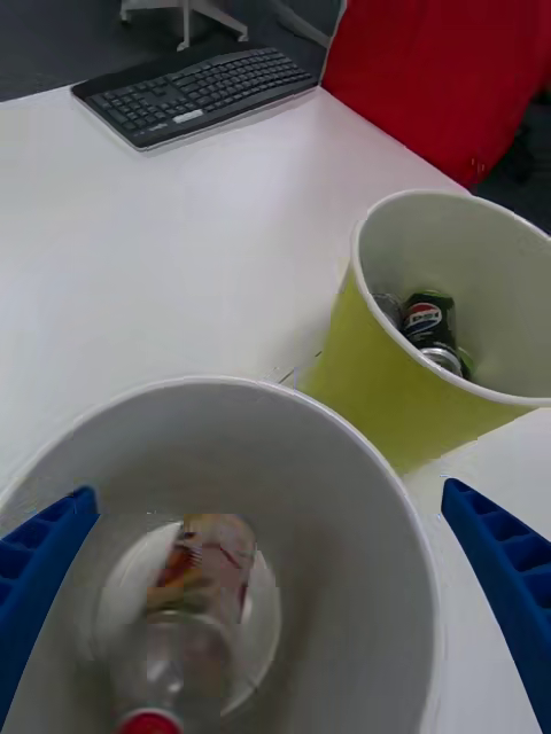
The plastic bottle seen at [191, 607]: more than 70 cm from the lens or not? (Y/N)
N
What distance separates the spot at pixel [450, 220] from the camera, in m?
0.389 m
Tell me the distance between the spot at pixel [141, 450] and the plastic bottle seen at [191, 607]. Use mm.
154 mm
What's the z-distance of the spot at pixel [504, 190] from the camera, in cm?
224.4 cm
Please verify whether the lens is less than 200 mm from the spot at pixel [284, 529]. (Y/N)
N
